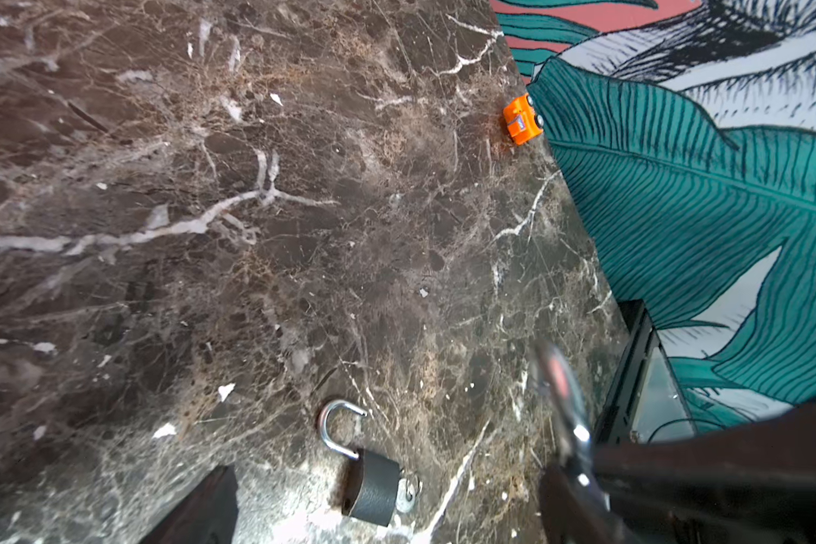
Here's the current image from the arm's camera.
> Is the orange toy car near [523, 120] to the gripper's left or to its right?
right
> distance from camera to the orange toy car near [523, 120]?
15.3 inches
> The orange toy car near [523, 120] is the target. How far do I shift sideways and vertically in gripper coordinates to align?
right by 6.0 inches; up by 2.0 inches
